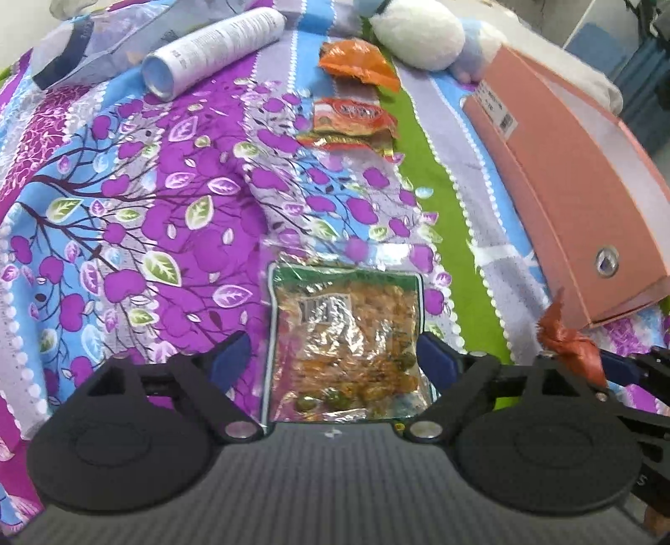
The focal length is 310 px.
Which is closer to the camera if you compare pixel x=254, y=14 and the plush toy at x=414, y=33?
pixel x=254, y=14
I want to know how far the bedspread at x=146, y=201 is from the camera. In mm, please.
188 millimeters
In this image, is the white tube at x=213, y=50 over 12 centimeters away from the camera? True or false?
true
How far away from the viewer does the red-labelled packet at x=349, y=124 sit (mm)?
274 millimeters
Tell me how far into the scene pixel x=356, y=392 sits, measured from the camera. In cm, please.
14.9 centimeters
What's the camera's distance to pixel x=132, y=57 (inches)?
8.7 inches
